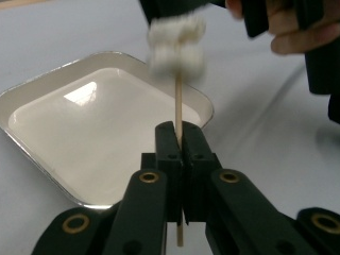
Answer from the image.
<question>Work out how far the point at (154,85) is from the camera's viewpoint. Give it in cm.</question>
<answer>24.9 cm</answer>
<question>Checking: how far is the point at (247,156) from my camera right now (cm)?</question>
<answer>20.4 cm</answer>
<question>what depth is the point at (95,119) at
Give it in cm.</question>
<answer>20.5 cm</answer>
